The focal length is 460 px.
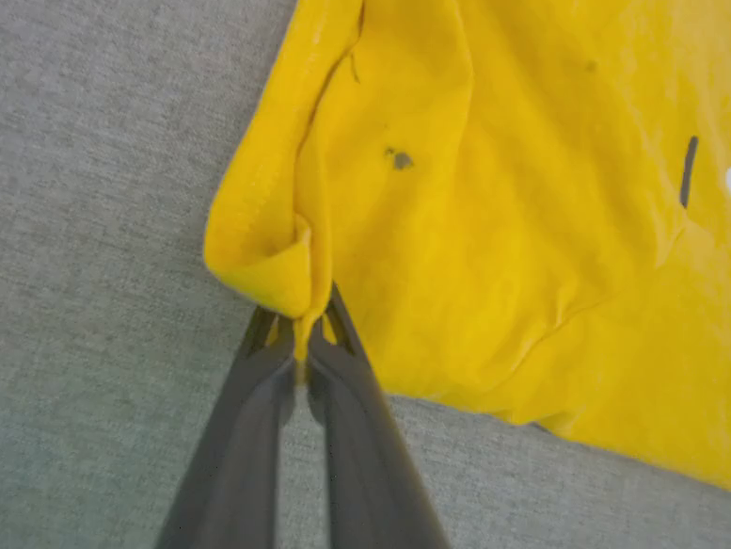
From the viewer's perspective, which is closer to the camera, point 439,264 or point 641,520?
point 439,264

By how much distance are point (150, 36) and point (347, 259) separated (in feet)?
0.262

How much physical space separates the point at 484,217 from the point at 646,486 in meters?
0.106

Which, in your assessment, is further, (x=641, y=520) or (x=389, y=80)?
(x=641, y=520)

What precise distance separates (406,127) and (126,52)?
0.076m

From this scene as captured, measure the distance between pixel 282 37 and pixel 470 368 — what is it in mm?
105

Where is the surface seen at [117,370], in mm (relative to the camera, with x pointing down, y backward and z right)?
(23, -103, -59)

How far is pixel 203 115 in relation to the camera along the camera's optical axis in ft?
0.379

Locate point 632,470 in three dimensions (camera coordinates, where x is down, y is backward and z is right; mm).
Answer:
(62, -162, 84)

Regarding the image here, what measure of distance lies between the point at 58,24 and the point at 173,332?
0.086 m

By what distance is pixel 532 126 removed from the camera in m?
0.138

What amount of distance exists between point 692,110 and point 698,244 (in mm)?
53

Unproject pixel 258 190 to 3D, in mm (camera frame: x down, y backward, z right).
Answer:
(-22, -114, -27)

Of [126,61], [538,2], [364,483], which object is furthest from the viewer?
[538,2]

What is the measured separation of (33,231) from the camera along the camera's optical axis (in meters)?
0.097

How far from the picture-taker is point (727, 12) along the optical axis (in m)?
0.213

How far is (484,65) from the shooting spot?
0.135m

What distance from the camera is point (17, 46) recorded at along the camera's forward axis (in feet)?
0.323

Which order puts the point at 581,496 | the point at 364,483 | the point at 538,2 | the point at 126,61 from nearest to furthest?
the point at 364,483, the point at 126,61, the point at 538,2, the point at 581,496

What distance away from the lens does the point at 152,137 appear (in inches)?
4.32

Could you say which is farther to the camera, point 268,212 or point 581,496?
point 581,496

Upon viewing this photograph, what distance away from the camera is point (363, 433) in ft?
0.226

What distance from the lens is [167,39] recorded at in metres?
0.114
